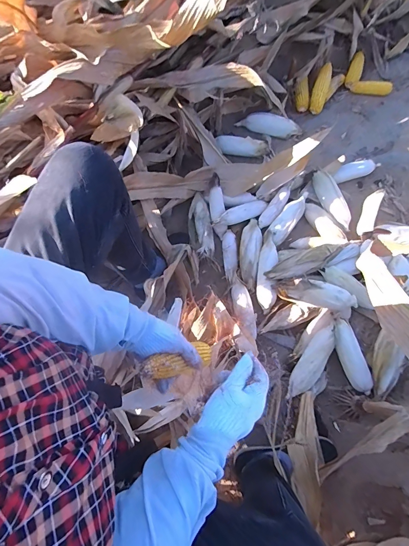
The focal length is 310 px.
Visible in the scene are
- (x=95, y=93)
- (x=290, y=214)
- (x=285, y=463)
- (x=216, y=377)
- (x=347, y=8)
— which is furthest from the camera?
(x=347, y=8)

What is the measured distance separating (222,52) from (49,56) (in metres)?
0.576

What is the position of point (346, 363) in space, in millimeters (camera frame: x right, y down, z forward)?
(378, 240, 840)

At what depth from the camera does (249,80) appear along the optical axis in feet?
2.955

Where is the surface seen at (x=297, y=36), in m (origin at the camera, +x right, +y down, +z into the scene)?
(0.326, -0.828, 1.102)

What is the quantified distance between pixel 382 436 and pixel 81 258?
65.5cm

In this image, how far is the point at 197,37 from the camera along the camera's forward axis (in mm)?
1009

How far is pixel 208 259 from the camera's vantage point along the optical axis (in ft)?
3.153

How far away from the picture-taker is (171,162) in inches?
40.06

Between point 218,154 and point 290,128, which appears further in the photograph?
point 290,128

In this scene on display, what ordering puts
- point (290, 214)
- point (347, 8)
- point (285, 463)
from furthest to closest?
point (347, 8) → point (290, 214) → point (285, 463)

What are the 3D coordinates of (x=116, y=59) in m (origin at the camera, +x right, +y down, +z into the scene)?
(-0.199, -0.481, 0.711)

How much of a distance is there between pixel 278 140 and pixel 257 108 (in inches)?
5.39

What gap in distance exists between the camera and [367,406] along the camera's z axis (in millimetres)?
746

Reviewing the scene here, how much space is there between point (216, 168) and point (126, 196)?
0.504 m

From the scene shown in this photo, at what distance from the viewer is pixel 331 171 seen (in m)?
1.075

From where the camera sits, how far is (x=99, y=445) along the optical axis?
0.315 m

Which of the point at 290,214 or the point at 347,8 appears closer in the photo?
the point at 290,214

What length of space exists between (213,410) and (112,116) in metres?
0.659

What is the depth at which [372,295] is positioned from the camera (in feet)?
2.318

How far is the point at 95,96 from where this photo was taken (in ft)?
2.702

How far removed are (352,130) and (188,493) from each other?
1.262 meters

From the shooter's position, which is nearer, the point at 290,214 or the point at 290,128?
the point at 290,214
